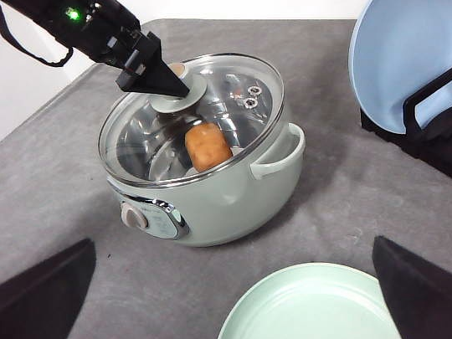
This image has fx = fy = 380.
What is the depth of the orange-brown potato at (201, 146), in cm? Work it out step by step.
Actual span: about 4.9 cm
Edge pixels: (189, 153), (223, 136)
Apparent span = sqrt((223 - 189)^2 + (153 - 136)^2) = 38 px
Distance = focal length * actual span / apparent span = 380 * 4.9 / 38 = 49.0 cm
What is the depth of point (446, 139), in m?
0.49
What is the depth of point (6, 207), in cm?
66.5
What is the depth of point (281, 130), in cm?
41.5
